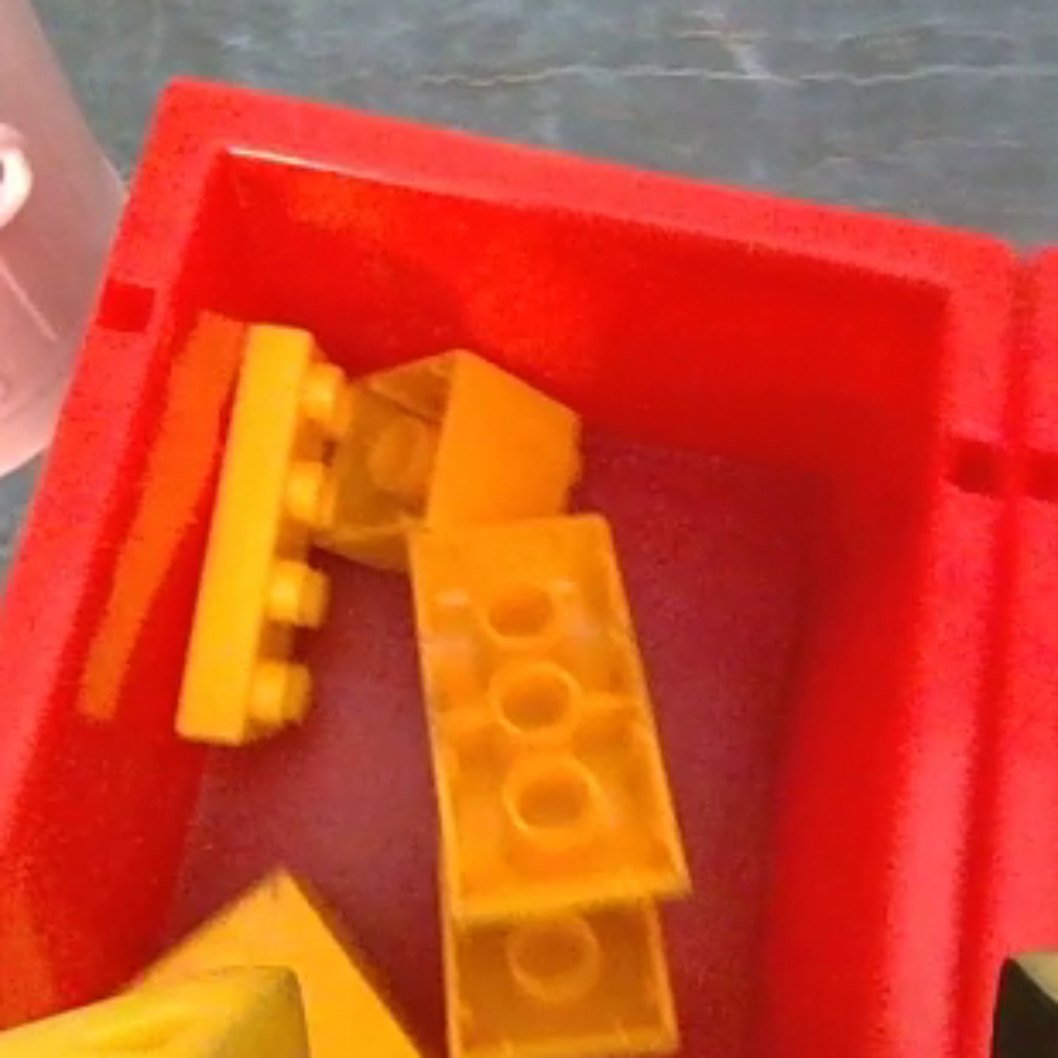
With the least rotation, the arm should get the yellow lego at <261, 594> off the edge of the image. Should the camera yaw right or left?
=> right
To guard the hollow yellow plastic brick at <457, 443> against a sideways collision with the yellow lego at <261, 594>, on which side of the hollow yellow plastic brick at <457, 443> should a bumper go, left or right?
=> left
